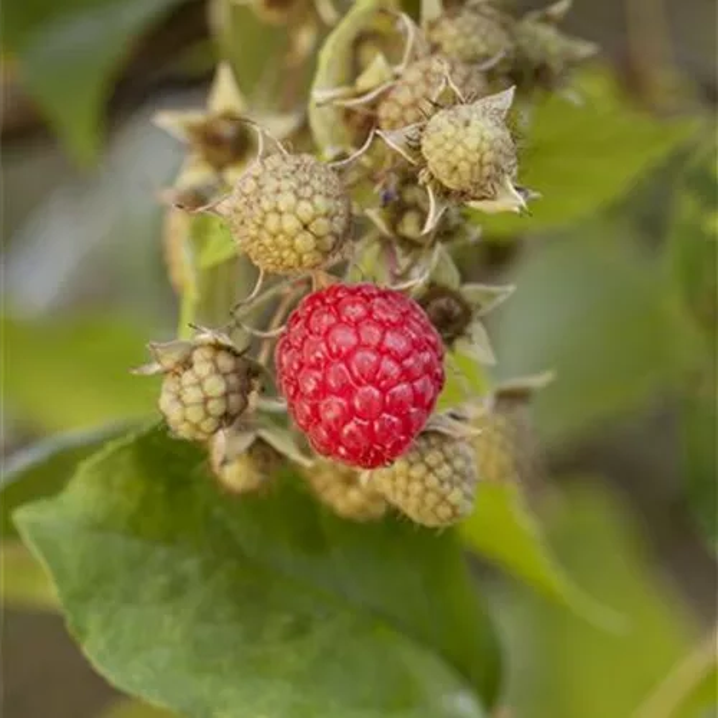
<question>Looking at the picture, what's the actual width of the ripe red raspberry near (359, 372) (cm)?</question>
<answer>I'd say 2.0 cm.</answer>
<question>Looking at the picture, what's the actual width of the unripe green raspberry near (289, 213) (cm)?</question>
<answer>It's about 1.4 cm across.</answer>
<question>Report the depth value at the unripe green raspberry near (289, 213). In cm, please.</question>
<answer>About 28.6 cm from the camera.</answer>
